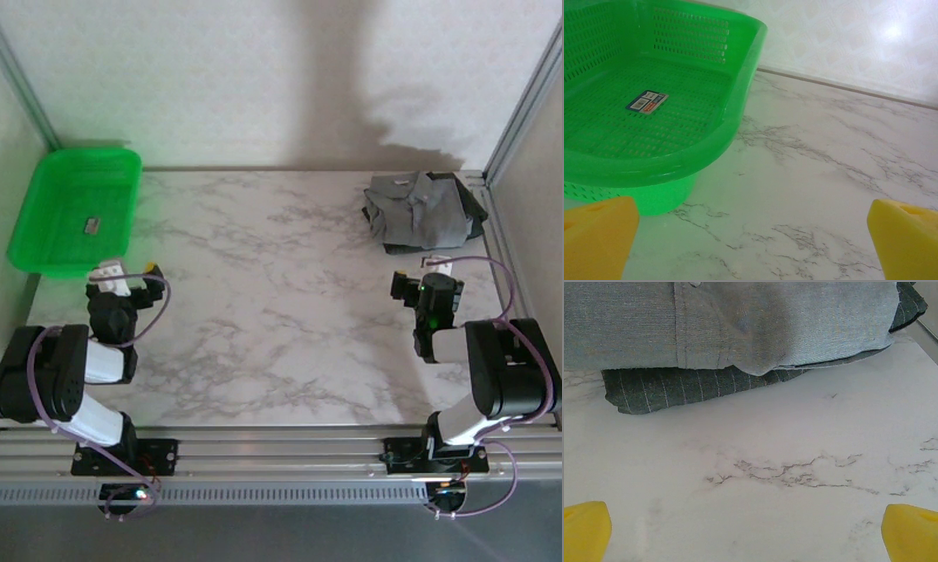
| the darker striped charcoal shirt located at (660,391) offset from fingertips along pointing direction | 9.5 centimeters. |
| fingertips → the plain grey shirt located at (731,303) | 12.2 centimeters. |
| TCP correction for the darker striped charcoal shirt located at (660,391) | 5.5 centimeters left, 1.0 centimeters up. |
